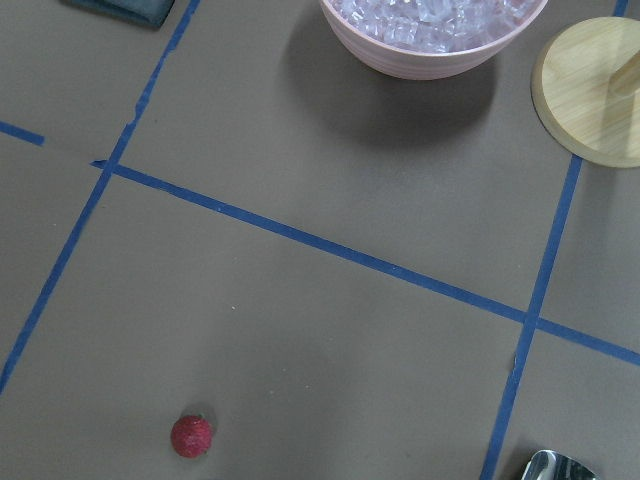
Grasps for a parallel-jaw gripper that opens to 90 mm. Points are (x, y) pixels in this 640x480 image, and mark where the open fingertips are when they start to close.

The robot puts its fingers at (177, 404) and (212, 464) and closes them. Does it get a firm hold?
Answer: Yes

